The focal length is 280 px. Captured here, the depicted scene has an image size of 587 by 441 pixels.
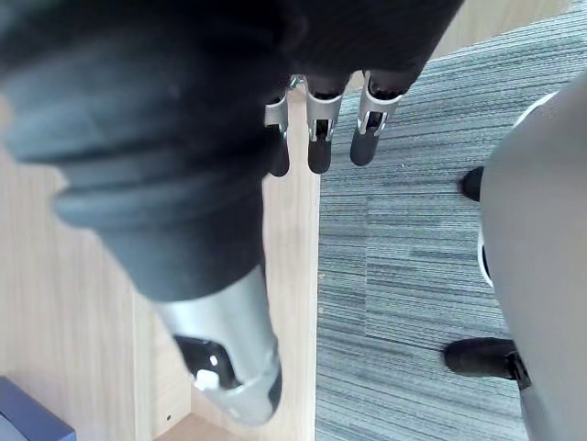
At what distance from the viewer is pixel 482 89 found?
525 mm

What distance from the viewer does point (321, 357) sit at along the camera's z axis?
27.63 inches

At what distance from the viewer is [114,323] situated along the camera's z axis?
0.972 feet

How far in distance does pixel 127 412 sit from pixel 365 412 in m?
0.555

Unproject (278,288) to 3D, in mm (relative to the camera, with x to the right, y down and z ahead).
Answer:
(-17, 141, 691)

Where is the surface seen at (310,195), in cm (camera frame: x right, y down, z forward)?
(6.0, -8.5, 65.9)

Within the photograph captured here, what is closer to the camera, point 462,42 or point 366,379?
point 462,42

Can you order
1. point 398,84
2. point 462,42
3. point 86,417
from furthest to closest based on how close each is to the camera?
point 462,42
point 86,417
point 398,84

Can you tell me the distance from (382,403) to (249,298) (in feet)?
2.359

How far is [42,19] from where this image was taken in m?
0.038

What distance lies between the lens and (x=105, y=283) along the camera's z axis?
30.0 cm

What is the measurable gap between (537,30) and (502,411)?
70.2 centimetres

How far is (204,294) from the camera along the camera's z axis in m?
0.061

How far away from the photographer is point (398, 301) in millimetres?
610

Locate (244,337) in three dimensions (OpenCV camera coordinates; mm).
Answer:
(-10, 27, 70)

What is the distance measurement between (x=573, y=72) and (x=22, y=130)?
0.724 metres

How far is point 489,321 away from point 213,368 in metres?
0.631

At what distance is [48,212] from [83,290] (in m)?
0.117

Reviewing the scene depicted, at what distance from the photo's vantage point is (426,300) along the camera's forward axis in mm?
584

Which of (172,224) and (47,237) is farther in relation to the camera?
(47,237)

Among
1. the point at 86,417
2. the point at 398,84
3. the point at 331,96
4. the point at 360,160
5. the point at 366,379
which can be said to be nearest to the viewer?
the point at 398,84

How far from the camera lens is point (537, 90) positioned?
48.6 cm

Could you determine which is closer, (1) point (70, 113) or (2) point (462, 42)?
(1) point (70, 113)
